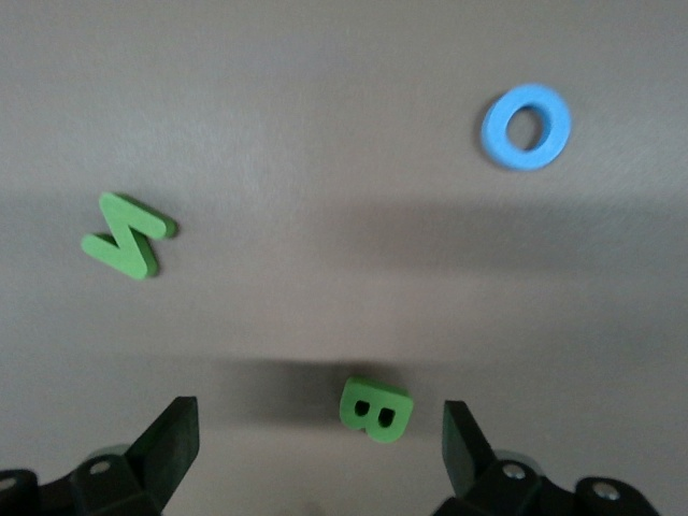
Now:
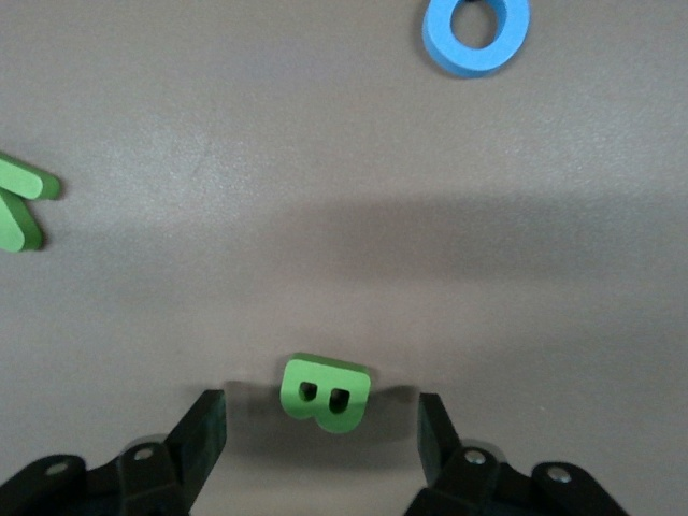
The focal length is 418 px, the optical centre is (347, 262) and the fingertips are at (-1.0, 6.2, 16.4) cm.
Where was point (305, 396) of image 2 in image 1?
[359, 411]
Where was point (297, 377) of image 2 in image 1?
[353, 397]
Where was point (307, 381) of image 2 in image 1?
[362, 400]
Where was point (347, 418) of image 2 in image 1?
[392, 431]
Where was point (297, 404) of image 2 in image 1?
[352, 417]
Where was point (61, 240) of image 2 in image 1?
[173, 271]
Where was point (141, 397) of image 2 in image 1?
[222, 401]
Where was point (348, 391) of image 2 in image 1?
[394, 411]
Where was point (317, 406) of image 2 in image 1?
[369, 420]
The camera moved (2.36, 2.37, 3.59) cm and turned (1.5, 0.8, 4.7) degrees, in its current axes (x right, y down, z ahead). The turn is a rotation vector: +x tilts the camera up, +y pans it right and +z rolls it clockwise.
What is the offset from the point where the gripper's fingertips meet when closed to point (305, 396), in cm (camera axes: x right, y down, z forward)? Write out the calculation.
Match in image 1: (359, 411)
Lens distortion: small
Corrected for the turn = (359, 411) rotated by (-1.5, -0.8, -4.7) degrees = (366, 422)
Disparity in x = 366 − 305 = 61 px
Pixels from centre = 366 − 347 = 19 px
Depth = (focal length × move right − pixels from centre × move ahead) / disparity = (418 × 2.36 − 19 × 3.59) / 61 = (986.48 − 68.21) / 61 = 918.27 / 61 = 15.1 cm
Right of the camera = (x − centre x) × depth / focal length = (305 − 347) × 15.1 / 418 = -1.5 cm
Down from the camera = (y − centre y) × depth / focal length = (396 − 262) × 15.1 / 418 = 4.8 cm
From the fingertips = (right, down, depth) − fingertips = (-1.5, 4.8, 15.1) − (-1.0, 6.2, 16.4) = (-0.5, -1.4, -1.3) cm
Would the fingertips close on that exact spot? maybe
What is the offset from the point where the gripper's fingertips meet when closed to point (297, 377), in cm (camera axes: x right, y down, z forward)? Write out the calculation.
Match in image 1: (353, 397)
Lens distortion: small
Corrected for the turn = (353, 397) rotated by (-1.5, -0.8, -4.7) degrees = (359, 408)
Disparity in x = 359 − 297 = 62 px
Pixels from centre = 359 − 347 = 12 px
Depth = (focal length × move right − pixels from centre × move ahead) / disparity = (418 × 2.36 − 12 × 3.59) / 62 = (986.48 − 43.08) / 62 = 943.4 / 62 = 15.2 cm
Right of the camera = (x − centre x) × depth / focal length = (297 − 347) × 15.2 / 418 = -1.8 cm
Down from the camera = (y − centre y) × depth / focal length = (377 − 262) × 15.2 / 418 = 4.2 cm
From the fingertips = (right, down, depth) − fingertips = (-1.8, 4.2, 15.2) − (-1.0, 6.2, 16.4) = (-0.8, -2.0, -1.2) cm
Would the fingertips close on that exact spot? no
